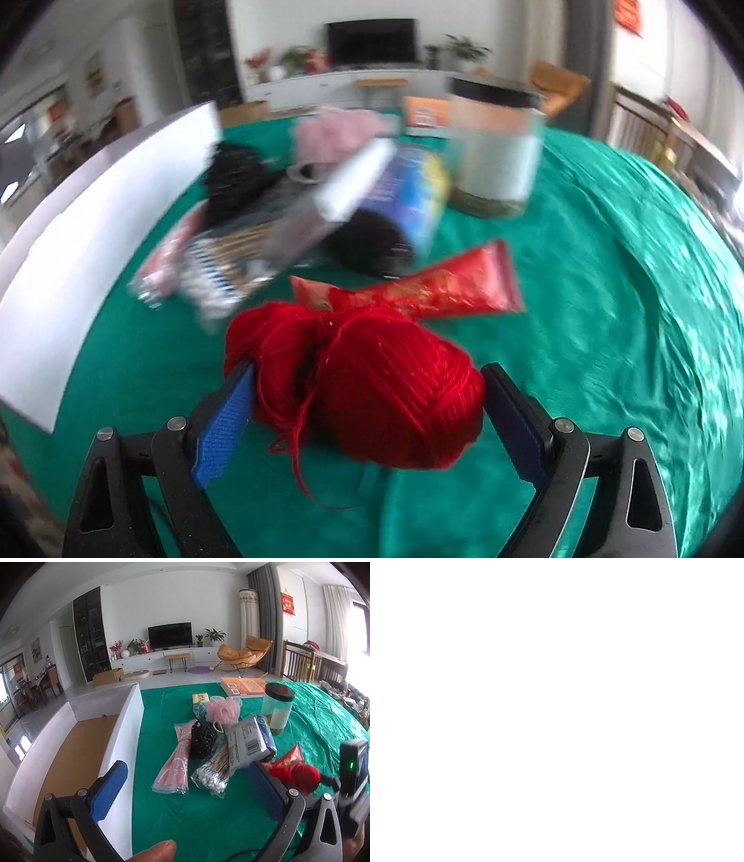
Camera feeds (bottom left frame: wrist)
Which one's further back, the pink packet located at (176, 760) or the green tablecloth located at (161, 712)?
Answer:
The green tablecloth
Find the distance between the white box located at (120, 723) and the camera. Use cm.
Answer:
25.8 centimetres
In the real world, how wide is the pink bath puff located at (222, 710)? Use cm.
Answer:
9.2 centimetres
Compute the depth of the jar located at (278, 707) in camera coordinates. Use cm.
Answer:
29.4 centimetres
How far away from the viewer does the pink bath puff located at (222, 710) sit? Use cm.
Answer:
33.7 centimetres
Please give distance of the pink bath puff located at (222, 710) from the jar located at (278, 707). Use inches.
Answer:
5.6 inches
